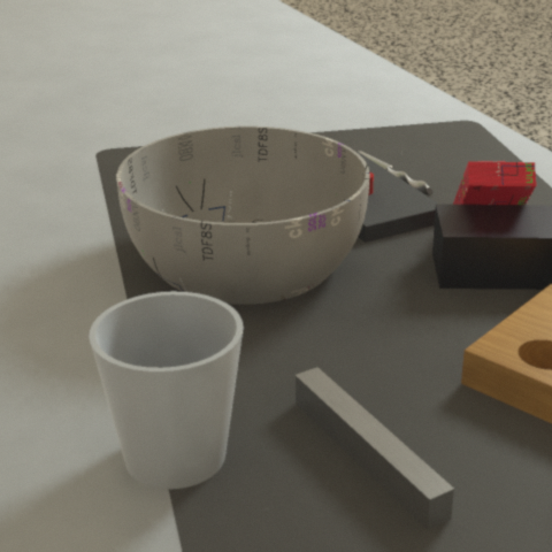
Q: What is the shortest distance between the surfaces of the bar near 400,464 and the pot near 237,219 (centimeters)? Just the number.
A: 9.0
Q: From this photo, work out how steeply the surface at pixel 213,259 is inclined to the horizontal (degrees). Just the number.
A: 81
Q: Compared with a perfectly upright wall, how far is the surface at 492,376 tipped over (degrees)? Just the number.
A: 0
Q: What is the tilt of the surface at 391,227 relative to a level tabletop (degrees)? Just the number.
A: 89
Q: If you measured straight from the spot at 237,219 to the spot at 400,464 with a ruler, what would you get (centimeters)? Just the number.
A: 32.2
